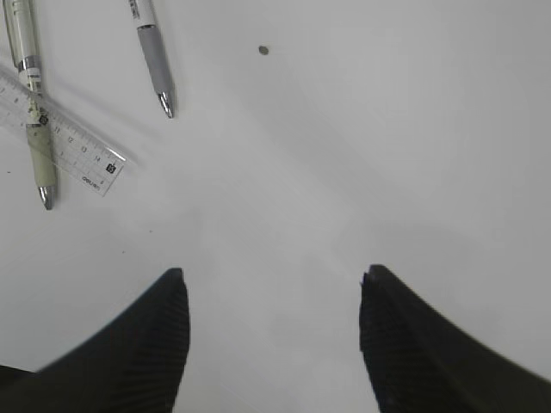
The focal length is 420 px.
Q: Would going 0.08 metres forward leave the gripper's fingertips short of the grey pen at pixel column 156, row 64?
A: yep
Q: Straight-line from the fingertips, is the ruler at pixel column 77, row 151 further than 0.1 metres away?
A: yep
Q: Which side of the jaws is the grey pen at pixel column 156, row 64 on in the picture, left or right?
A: left
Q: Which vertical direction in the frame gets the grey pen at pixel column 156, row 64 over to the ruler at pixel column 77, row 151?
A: down
